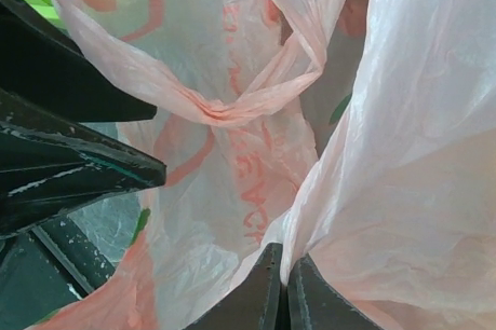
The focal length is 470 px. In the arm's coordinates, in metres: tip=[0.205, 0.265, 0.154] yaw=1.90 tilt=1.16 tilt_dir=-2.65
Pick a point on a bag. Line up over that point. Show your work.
Bag: at (482, 154)
Where the gripper would land: (370, 281)
Error right in the picture ≈ 0.066 m
Error up in the picture ≈ 0.053 m
Picture right, in the arm's axes = (cos(yaw), sin(yaw)) = (cos(1.90), sin(1.90)) = (-0.323, 0.946)
Picture up, in the arm's axes = (-sin(yaw), cos(yaw)) = (-0.946, -0.323)
Move = error right × picture right + error up × picture up = 0.066 × (-0.323, 0.946) + 0.053 × (-0.946, -0.323) = (-0.071, 0.045) m
New position = tip + move = (0.205, 0.265) + (-0.071, 0.045) = (0.134, 0.310) m
Distance to move = √((-0.071)² + 0.045²) = 0.084 m
Lined up before moving (within 0.02 m)? 0.084 ≥ 0.02, so no
